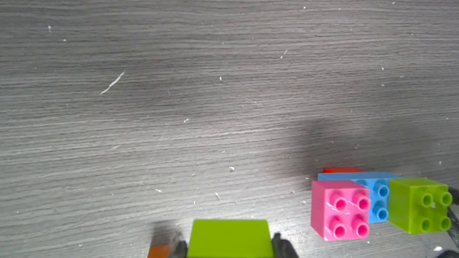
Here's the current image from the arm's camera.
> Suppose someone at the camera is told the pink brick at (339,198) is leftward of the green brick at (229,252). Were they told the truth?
No.
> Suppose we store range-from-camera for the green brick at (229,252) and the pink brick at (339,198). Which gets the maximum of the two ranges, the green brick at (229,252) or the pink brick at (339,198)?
The pink brick.
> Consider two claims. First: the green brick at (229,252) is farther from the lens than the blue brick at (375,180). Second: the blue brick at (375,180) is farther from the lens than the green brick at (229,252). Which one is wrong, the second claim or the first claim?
The first claim.
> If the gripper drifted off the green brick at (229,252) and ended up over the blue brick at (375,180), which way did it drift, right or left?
Right.
